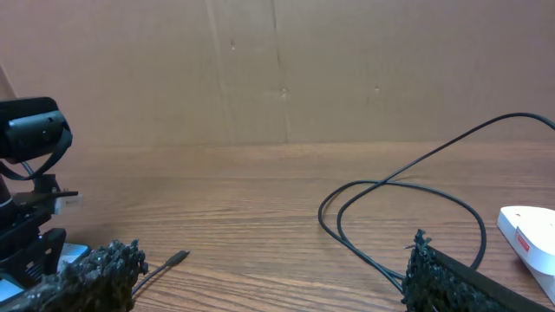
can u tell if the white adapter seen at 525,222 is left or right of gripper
right

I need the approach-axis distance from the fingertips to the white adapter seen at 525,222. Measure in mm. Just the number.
177

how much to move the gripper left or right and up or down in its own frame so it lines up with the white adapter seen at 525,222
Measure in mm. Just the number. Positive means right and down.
(272, 123)

